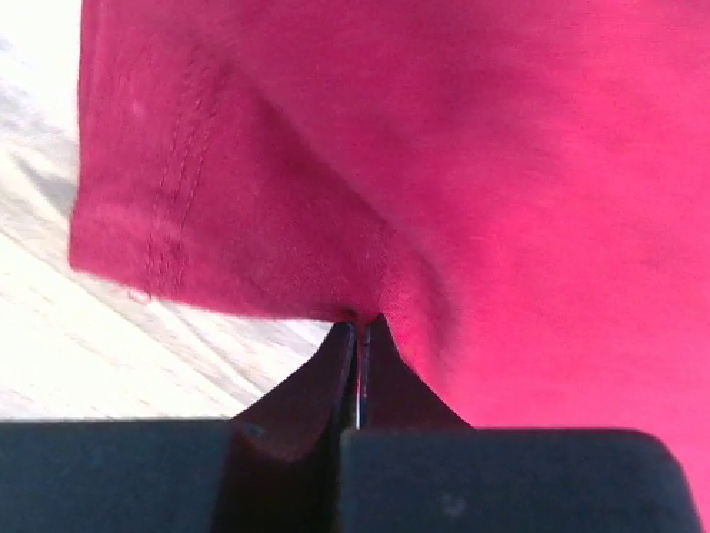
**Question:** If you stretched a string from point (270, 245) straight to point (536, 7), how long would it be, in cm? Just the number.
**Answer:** 8.1

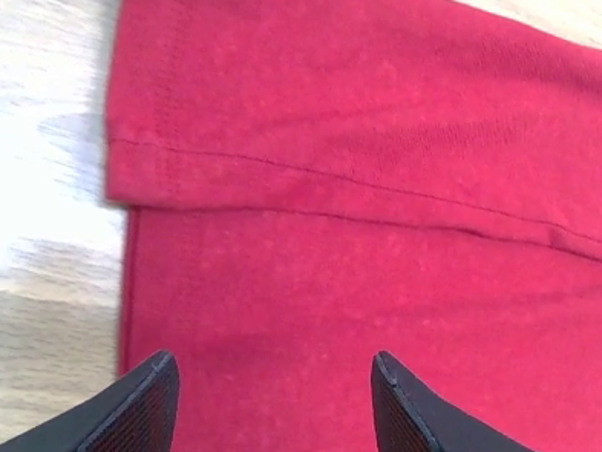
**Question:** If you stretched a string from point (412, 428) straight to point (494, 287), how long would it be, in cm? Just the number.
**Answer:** 19.7

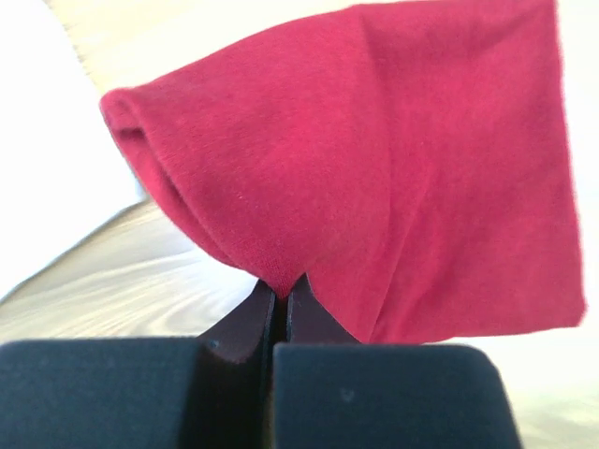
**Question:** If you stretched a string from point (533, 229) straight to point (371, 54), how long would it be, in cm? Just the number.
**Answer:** 15.3

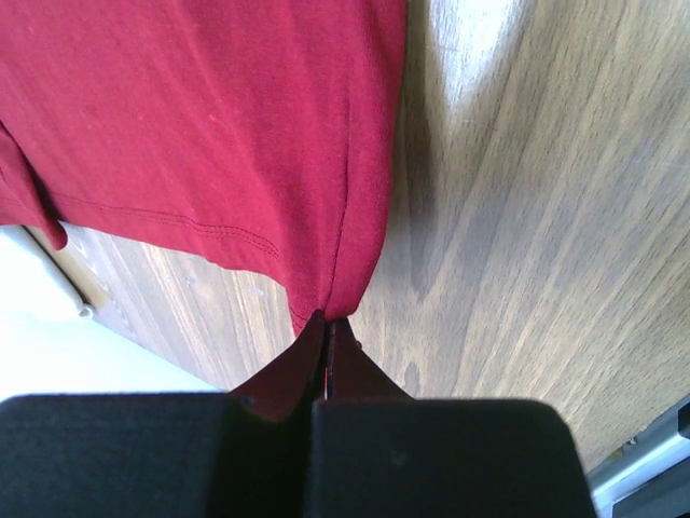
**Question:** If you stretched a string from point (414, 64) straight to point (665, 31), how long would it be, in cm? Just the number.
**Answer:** 6.0

